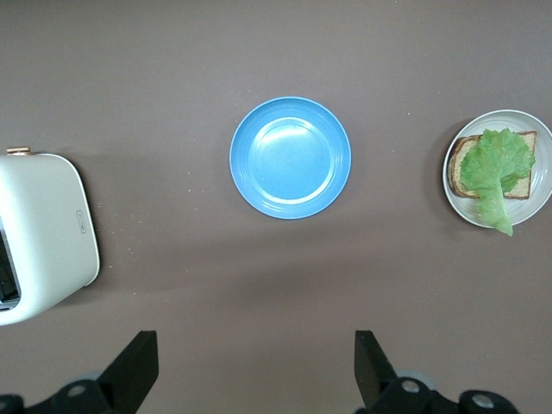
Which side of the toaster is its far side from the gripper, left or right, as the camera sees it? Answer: left
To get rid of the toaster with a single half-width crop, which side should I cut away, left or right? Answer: left
